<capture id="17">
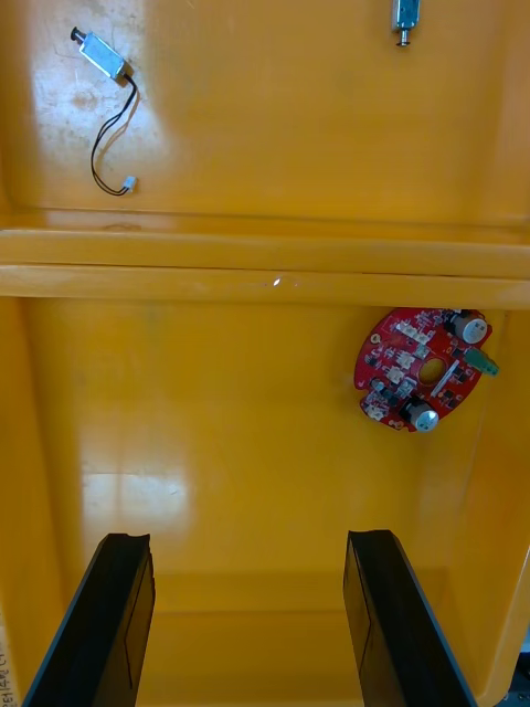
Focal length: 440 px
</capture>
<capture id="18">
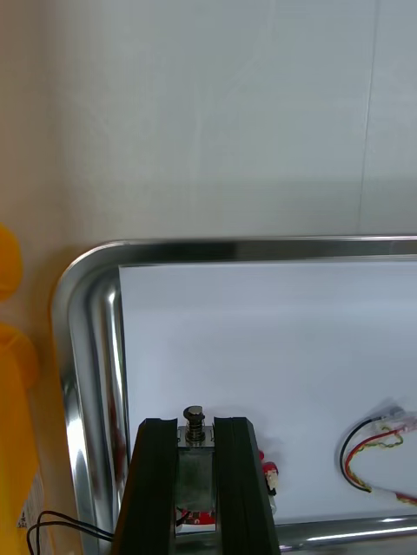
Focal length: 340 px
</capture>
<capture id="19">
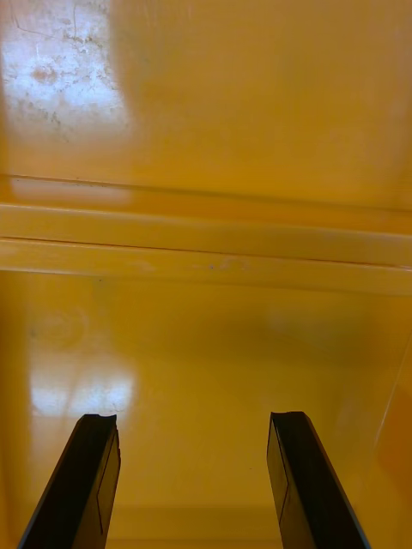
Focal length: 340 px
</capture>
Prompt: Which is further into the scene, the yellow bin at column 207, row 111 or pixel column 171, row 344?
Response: pixel column 171, row 344

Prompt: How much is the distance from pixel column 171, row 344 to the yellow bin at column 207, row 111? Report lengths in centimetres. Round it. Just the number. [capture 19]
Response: 15

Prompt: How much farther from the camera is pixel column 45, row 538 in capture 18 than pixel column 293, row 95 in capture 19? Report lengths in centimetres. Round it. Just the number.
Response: 4

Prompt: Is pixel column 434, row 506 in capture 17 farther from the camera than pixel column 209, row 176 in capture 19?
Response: Yes.

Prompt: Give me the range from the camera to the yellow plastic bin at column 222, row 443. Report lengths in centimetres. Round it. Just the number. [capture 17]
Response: 29

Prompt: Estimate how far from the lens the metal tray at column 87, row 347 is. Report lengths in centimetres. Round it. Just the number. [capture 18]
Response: 18

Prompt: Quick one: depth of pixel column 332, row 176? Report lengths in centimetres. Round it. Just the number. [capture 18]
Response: 19

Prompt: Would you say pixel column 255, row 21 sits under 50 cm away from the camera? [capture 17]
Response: Yes.

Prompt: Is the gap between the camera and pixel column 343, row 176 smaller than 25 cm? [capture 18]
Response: Yes.

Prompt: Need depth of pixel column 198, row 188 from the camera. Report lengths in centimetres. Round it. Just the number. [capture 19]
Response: 20

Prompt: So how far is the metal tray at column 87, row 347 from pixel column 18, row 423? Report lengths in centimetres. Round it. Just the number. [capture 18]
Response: 5

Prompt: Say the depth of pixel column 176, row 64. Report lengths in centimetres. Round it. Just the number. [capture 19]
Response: 18

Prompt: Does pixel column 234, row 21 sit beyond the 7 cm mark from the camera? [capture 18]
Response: Yes.

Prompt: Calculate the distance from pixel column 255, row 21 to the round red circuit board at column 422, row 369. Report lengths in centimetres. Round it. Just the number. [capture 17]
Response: 22

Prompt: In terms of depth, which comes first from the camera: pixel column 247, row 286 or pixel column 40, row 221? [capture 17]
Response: pixel column 247, row 286

